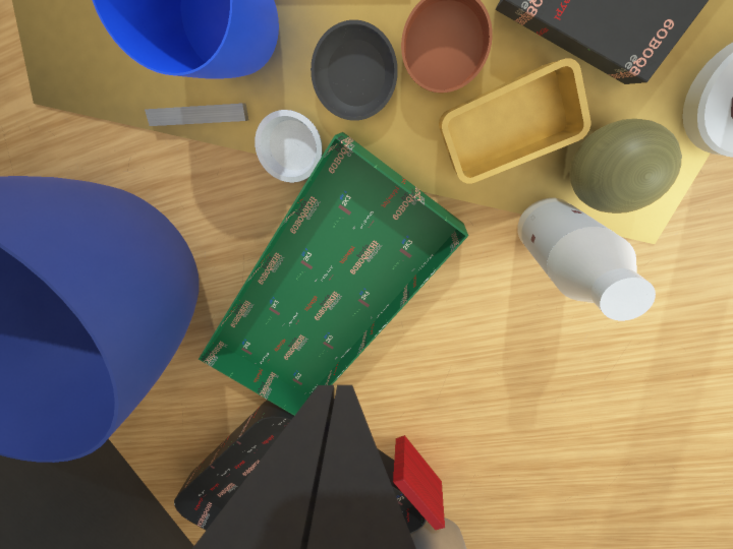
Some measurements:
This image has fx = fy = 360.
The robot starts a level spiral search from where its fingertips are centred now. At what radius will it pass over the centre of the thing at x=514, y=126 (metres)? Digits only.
0.12
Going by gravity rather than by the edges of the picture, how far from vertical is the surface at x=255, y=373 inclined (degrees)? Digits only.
0
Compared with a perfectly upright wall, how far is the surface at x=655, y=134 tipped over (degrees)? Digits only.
41
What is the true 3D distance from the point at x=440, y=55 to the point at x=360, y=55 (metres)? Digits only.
0.07
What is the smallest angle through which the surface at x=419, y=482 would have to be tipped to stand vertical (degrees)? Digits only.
0
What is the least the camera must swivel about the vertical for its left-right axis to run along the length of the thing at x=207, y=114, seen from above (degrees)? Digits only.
3
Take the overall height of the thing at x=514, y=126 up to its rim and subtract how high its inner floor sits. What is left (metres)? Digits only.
0.03
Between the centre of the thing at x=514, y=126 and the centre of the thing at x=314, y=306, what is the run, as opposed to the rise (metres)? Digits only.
0.25
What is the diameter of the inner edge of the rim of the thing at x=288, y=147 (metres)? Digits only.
0.05
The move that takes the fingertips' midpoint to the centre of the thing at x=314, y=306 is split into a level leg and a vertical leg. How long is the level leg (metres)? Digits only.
0.14
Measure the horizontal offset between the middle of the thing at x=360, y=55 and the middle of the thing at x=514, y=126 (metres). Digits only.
0.14
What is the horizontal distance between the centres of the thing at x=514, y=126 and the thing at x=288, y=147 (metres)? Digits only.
0.19
